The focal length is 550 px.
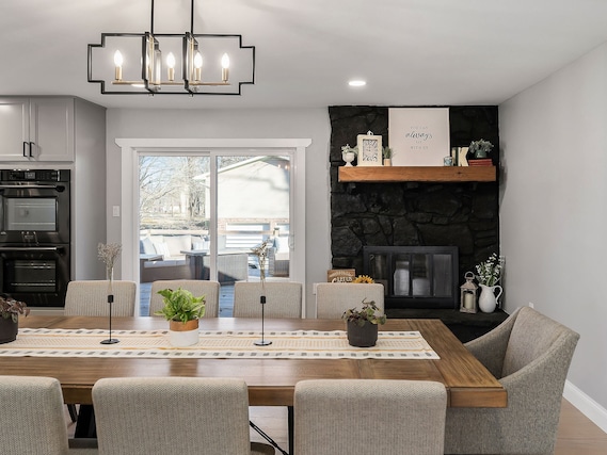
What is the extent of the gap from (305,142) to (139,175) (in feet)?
5.58

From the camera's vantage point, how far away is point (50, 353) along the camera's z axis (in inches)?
89.0

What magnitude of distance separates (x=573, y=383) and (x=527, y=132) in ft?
6.50

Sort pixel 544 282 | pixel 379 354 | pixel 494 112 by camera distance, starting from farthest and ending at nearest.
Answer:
pixel 494 112
pixel 544 282
pixel 379 354

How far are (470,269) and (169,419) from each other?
4256mm

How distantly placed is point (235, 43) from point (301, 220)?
3.01 m

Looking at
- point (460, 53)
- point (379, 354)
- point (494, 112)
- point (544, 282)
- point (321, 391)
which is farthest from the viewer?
point (494, 112)

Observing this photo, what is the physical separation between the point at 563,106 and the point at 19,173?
4.43 meters

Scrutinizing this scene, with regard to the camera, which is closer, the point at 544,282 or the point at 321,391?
the point at 321,391

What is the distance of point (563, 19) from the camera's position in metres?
2.88

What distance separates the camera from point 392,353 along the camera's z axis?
226 centimetres

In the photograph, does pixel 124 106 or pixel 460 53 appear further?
pixel 124 106

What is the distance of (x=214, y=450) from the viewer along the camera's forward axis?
1543 mm

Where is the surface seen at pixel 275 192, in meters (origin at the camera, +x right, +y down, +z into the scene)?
(-0.28, -0.35, 5.47)

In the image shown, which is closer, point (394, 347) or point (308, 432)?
point (308, 432)

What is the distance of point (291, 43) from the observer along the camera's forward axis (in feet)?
10.8

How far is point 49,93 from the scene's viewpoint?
4.69 metres

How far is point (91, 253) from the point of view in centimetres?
513

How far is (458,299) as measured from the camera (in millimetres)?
5244

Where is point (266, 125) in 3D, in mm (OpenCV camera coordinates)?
(-361, -992, 5331)

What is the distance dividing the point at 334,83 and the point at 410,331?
233 centimetres

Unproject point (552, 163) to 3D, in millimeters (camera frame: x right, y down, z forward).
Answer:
(1824, -470, 4023)

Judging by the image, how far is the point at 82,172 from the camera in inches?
196
